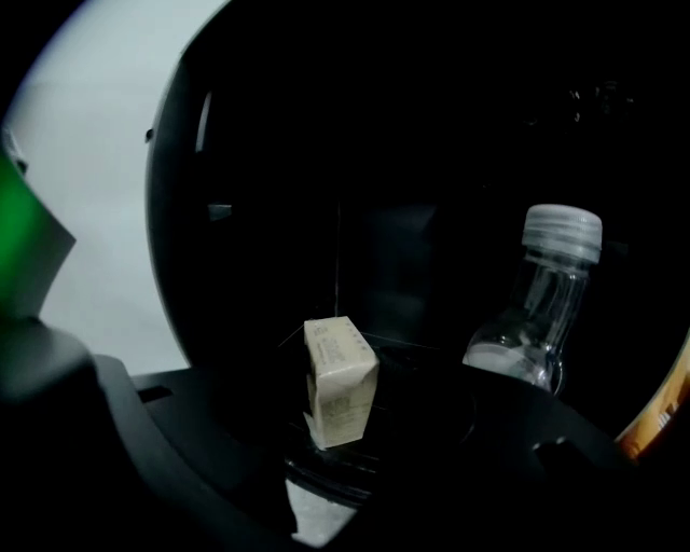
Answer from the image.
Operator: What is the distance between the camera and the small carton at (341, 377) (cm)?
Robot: 8.1 centimetres
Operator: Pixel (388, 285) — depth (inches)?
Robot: 13.2 inches
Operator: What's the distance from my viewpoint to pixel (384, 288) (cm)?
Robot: 34.2 centimetres
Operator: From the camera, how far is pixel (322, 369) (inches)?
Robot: 3.1 inches
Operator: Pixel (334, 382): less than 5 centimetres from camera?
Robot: no
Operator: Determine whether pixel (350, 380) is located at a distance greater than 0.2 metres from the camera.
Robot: no
